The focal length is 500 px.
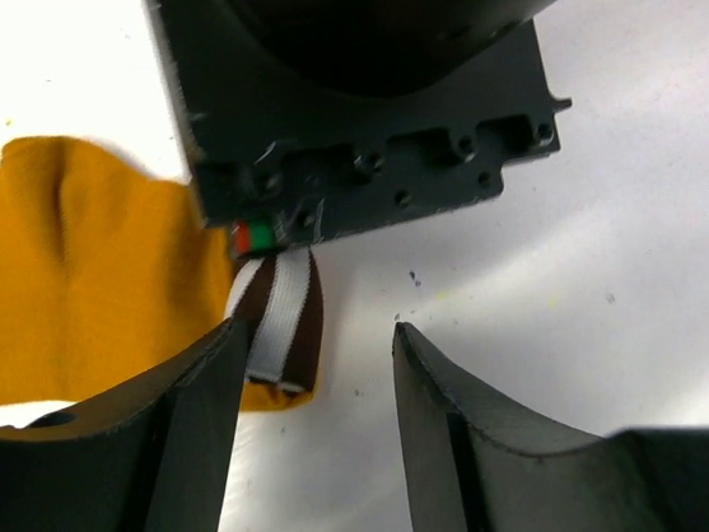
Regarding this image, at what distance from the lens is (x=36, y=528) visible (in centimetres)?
5.3

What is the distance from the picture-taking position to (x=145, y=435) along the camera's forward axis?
73 millimetres

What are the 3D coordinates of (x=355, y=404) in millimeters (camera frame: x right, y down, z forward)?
(0, 50, 179)

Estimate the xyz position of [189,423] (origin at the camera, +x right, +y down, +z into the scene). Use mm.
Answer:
(-31, 30, 93)

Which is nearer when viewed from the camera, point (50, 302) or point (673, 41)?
point (50, 302)

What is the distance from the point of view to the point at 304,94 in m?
0.083

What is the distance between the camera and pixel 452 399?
88 millimetres

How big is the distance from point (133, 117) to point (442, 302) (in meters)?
0.141

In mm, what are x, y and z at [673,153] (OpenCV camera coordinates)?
(129, -46, 204)

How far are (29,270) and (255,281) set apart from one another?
87mm

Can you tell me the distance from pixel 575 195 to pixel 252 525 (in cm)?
17.2

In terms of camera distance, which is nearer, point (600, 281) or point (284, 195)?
point (284, 195)

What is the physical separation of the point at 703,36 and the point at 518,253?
5.05 inches

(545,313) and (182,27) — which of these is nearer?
(182,27)

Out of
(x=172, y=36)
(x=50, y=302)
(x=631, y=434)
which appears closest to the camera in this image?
(x=631, y=434)

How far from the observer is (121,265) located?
178mm

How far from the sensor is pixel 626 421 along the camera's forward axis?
7.19 inches

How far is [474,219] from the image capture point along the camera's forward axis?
194 millimetres

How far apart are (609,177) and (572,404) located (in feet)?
0.296

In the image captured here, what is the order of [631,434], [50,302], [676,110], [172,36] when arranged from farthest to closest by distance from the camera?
[676,110], [50,302], [172,36], [631,434]

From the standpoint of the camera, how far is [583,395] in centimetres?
18.3

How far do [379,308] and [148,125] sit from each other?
0.116m

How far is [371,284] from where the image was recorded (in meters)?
0.187
